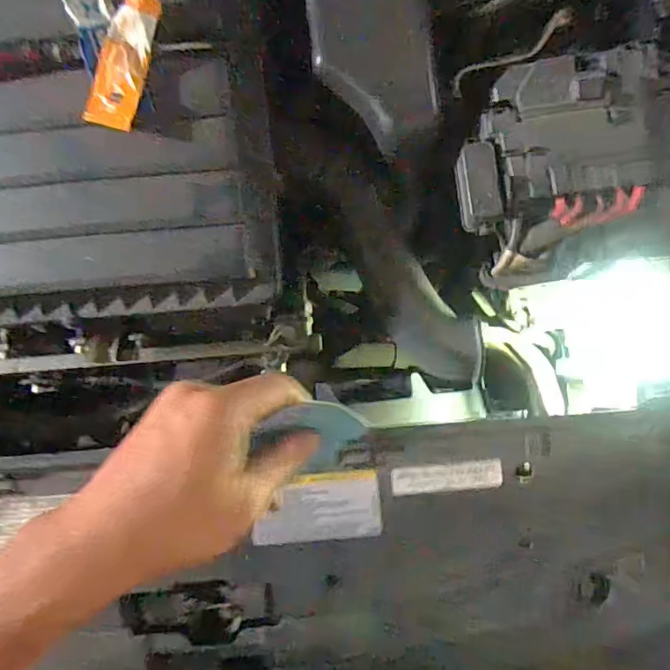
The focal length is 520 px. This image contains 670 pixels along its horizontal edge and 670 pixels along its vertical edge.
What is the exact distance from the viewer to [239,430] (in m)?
0.26

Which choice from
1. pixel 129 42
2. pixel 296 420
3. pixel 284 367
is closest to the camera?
pixel 296 420

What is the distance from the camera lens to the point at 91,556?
0.23m

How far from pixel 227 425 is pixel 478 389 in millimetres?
429

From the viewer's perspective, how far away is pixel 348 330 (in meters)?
0.55

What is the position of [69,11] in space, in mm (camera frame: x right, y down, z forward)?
(-202, -247, 400)

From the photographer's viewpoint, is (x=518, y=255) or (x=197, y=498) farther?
(x=518, y=255)

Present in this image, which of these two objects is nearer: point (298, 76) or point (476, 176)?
point (476, 176)

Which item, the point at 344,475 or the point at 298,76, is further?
the point at 298,76

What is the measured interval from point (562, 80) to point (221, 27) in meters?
0.28

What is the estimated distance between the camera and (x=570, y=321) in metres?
0.65

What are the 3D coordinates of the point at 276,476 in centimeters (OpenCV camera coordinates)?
(-3.1, 7.6, 28.6)

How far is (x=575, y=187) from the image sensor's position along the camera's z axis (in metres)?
0.41

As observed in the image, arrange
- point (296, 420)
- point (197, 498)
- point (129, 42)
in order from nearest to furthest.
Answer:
point (197, 498) < point (296, 420) < point (129, 42)

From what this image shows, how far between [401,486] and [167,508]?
23.3 cm

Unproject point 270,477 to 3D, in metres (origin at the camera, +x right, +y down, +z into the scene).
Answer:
(-0.034, 0.075, 0.282)

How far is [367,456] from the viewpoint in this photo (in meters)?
0.43

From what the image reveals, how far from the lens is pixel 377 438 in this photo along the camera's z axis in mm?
424

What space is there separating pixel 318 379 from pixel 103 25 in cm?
35.8

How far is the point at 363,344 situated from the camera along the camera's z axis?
0.56m

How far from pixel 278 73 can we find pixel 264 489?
37.5 cm

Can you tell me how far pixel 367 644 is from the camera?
1.593ft

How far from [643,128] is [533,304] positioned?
0.29m
